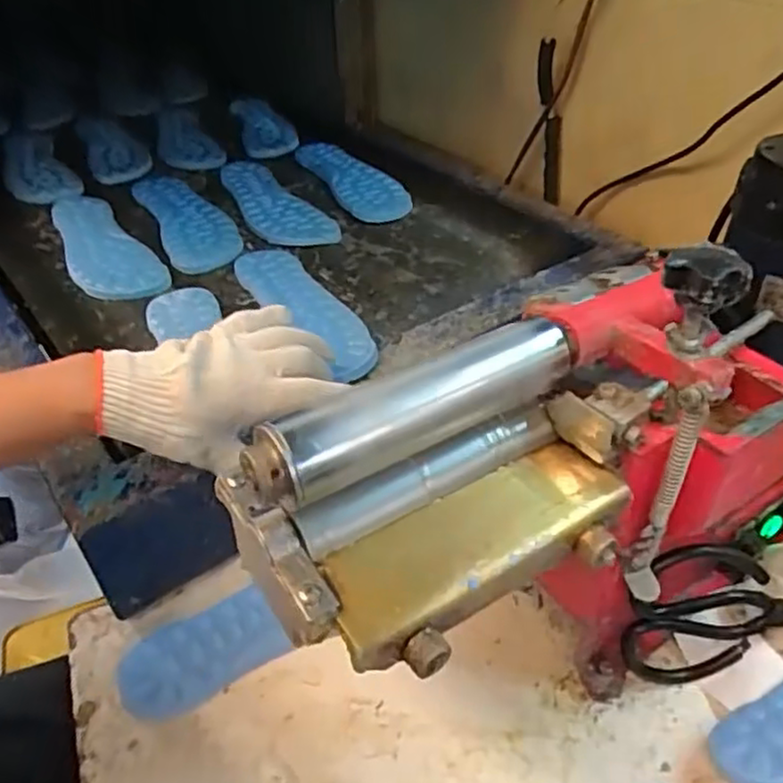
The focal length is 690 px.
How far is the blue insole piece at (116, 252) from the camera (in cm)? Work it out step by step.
Edges: (56, 200), (149, 298)
Physical size ~ 14.5 cm
Apparent size = sqrt((149 - 56)**2 + (298 - 200)**2) = 135 px
Distance from the camera = focal length * physical size / apparent size = 690 * 14.5 / 135 = 74.1 cm
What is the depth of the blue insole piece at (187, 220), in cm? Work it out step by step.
Edges: (154, 176), (208, 272)
Physical size ~ 12.6 cm
Apparent size = sqrt((208 - 154)**2 + (272 - 176)**2) = 110 px
Distance from the camera = focal length * physical size / apparent size = 690 * 12.6 / 110 = 79.0 cm
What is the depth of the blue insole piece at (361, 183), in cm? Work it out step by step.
Edges: (297, 150), (404, 217)
Physical size ~ 16.1 cm
Apparent size = sqrt((404 - 297)**2 + (217 - 150)**2) = 126 px
Distance from the camera = focal length * physical size / apparent size = 690 * 16.1 / 126 = 88.2 cm
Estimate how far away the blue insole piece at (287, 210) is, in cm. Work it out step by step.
Edges: (226, 164), (330, 245)
Physical size ~ 15.7 cm
Apparent size = sqrt((330 - 226)**2 + (245 - 164)**2) = 132 px
Distance from the camera = focal length * physical size / apparent size = 690 * 15.7 / 132 = 82.1 cm
